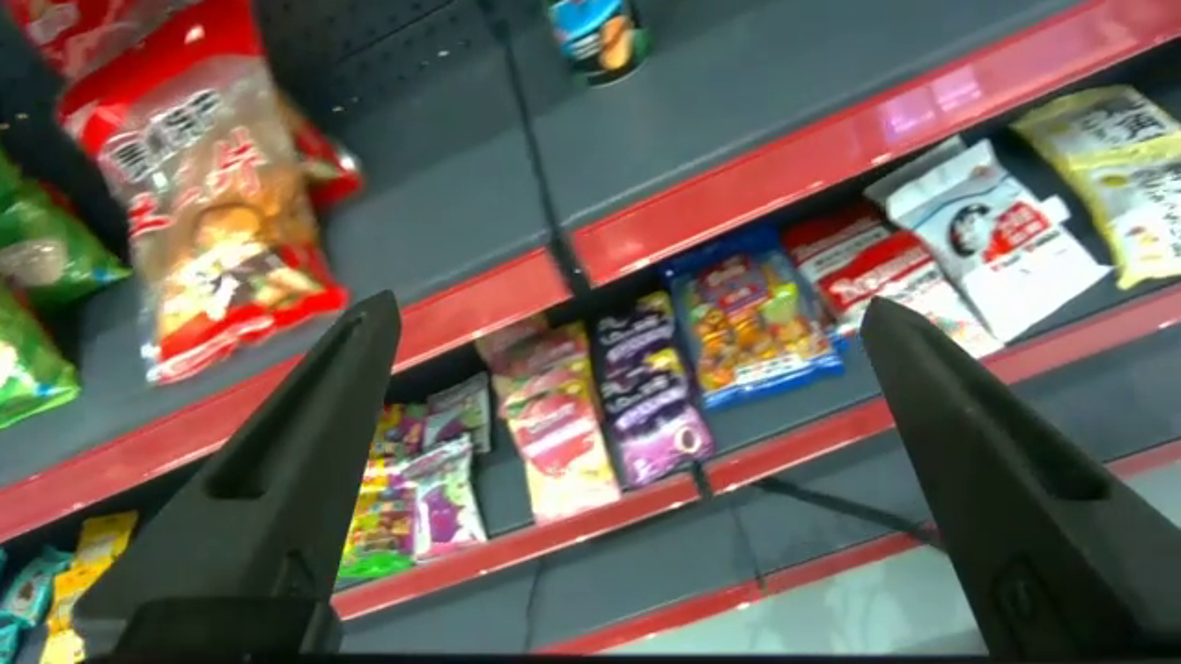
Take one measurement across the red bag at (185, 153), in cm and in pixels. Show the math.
Actual span ≈ 25.0 cm
Edges: (146, 38), (250, 340)
Span in the image = √((250 − 146)² + (340 − 38)²) = 319 px
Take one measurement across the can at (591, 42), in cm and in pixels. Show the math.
Actual span ≈ 6.7 cm
Edges: (558, 42), (646, 42)
Span in the image = 646 − 558 = 88 px
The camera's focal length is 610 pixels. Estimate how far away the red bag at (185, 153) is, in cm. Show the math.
Depth = focal length × actual span ÷ span in the image = 610 × 25.0 ÷ 319 = 47.8 cm
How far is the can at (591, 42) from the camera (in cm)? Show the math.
Depth = focal length × actual span ÷ span in the image = 610 × 6.7 ÷ 88 = 46.4 cm
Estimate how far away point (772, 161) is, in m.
0.370
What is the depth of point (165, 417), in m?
0.457
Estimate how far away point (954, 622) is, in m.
0.944
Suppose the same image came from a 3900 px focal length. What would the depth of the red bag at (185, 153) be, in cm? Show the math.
Depth = focal length × actual span ÷ span in the image = 3900 × 25.0 ÷ 319 = 305.6 cm
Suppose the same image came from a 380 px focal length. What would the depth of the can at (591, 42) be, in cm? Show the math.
Depth = focal length × actual span ÷ span in the image = 380 × 6.7 ÷ 88 = 28.9 cm
